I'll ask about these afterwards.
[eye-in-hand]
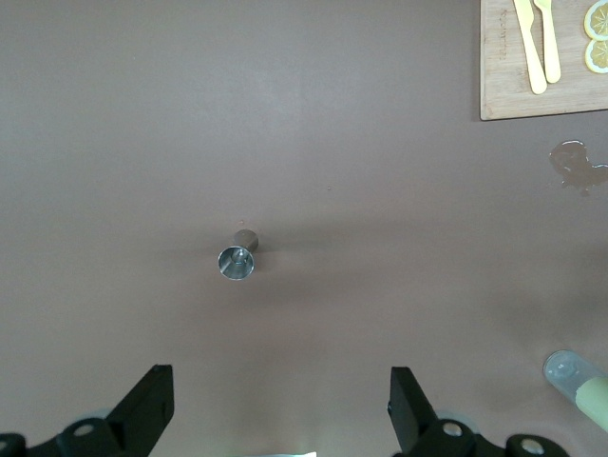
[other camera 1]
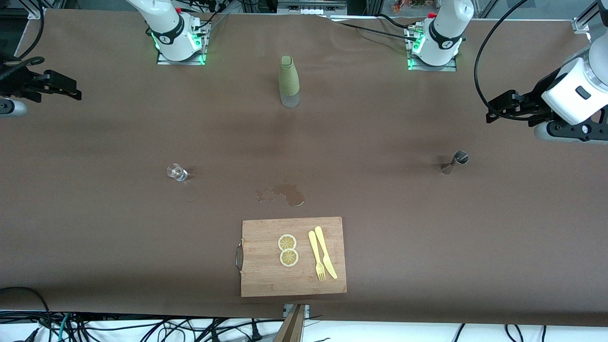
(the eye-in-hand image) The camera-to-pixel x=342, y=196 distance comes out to 60 centimetres.
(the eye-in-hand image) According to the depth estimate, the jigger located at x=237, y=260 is 51 centimetres from the camera.
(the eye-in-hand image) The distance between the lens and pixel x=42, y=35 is 52 centimetres.
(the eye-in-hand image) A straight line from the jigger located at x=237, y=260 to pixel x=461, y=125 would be 40 centimetres long.
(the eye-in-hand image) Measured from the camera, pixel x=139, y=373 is 65 centimetres away.
